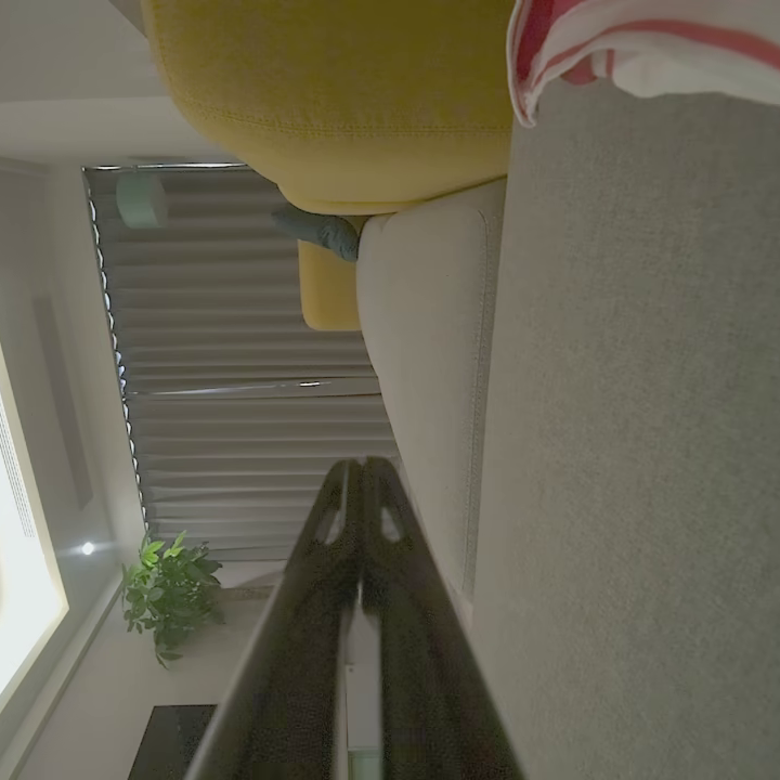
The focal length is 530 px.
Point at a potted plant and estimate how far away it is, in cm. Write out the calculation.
Pixel: (170, 583)
Edge pixels: (139, 553), (200, 626)
Apparent span = √((200 - 139)² + (626 - 553)²) = 95 px
Physical span ≈ 65.9 cm
Depth = focal length · physical span / apparent span = 530 · 65.9 / 95 = 367.7 cm
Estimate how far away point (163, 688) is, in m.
3.288
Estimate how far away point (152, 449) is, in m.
4.086
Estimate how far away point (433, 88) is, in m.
0.459
